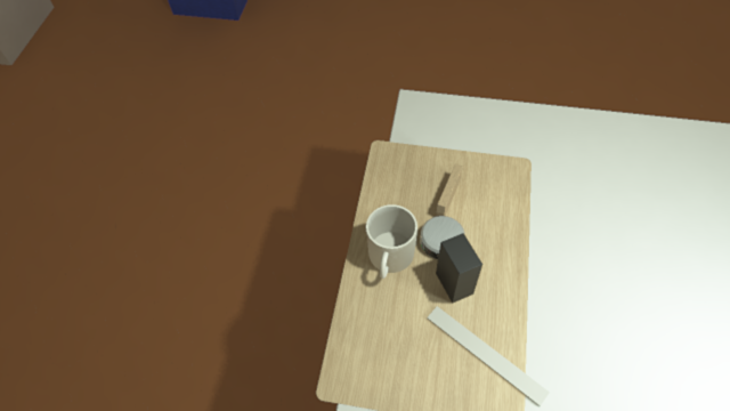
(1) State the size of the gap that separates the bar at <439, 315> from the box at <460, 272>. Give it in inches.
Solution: 0.9in.
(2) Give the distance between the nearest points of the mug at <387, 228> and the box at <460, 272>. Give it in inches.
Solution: 1.9in.
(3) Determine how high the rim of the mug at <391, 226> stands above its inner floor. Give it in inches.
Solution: 3.6in.
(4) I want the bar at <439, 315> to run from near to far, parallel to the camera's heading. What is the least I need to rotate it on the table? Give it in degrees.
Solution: 46°.
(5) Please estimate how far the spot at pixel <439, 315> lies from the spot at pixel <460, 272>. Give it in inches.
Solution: 4.9in.
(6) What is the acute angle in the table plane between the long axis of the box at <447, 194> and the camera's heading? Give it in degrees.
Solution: 27°.
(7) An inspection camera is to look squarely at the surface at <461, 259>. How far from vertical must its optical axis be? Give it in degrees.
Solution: 0°.
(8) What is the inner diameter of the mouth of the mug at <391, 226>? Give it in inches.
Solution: 3.4in.
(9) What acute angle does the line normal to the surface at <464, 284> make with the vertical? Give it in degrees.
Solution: 90°.
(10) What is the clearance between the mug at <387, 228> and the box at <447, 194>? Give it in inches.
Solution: 2.9in.
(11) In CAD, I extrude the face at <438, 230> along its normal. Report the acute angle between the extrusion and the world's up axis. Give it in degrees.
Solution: 0°.
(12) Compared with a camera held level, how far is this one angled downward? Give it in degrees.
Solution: 57°.
